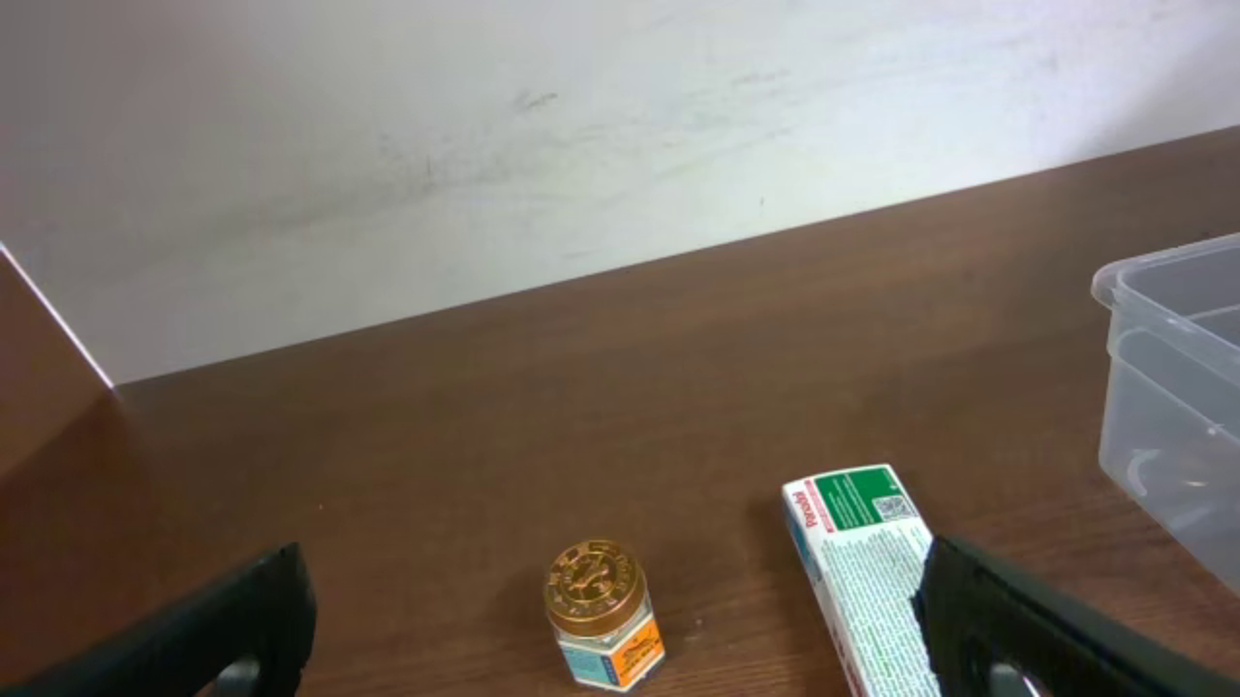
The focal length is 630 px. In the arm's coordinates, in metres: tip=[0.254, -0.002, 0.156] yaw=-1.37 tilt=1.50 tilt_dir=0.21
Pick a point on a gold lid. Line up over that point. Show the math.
Gold lid: at (595, 579)
Where the gripper would land: below the picture
Error right in the picture ≈ -0.035 m
Error up in the picture ≈ 0.099 m
Picture right, in the arm's axes = (cos(yaw), sin(yaw)) = (cos(-1.37), sin(-1.37)) = (0.199, -0.980)
Picture up, in the arm's axes = (-sin(yaw), cos(yaw)) = (0.980, 0.199)
Move = error right × picture right + error up × picture up = -0.035 × (0.199, -0.980) + 0.099 × (0.980, 0.199) = (0.090, 0.054) m
Goal = tip + move = (0.254, -0.002) + (0.090, 0.054) = (0.344, 0.052) m
Length of the move = √(0.090² + 0.054²) = 0.105 m
Already lined up (within 0.02 m)? 0.105 ≥ 0.02, so no
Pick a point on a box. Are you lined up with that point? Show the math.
Box: at (863, 539)
Where the gripper would land: below the picture
Error right in the picture ≈ 0.072 m
Error up in the picture ≈ 0.119 m
Picture right, in the arm's axes = (cos(yaw), sin(yaw)) = (cos(-1.37), sin(-1.37)) = (0.199, -0.980)
Picture up, in the arm's axes = (-sin(yaw), cos(yaw)) = (0.980, 0.199)
Move = error right × picture right + error up × picture up = 0.072 × (0.199, -0.980) + 0.119 × (0.980, 0.199) = (0.131, -0.047) m
Goal = tip + move = (0.254, -0.002) + (0.131, -0.047) = (0.385, -0.049) m
Length of the move = √(0.131² + (-0.047)²) = 0.139 m
Lined up (within 0.02 m)? 0.139 ≥ 0.02, so no
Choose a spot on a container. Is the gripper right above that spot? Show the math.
Container: at (1169, 291)
Where the gripper would land: below the picture
Error right in the picture ≈ 0.216 m
Error up in the picture ≈ 0.169 m
Picture right, in the arm's axes = (cos(yaw), sin(yaw)) = (cos(-1.37), sin(-1.37)) = (0.199, -0.980)
Picture up, in the arm's axes = (-sin(yaw), cos(yaw)) = (0.980, 0.199)
Move = error right × picture right + error up × picture up = 0.216 × (0.199, -0.980) + 0.169 × (0.980, 0.199) = (0.209, -0.178) m
Goal = tip + move = (0.254, -0.002) + (0.209, -0.178) = (0.463, -0.180) m
Length of the move = √(0.209² + (-0.178)²) = 0.275 m
Lined up (within 0.02 m)? 0.275 ≥ 0.02, so no
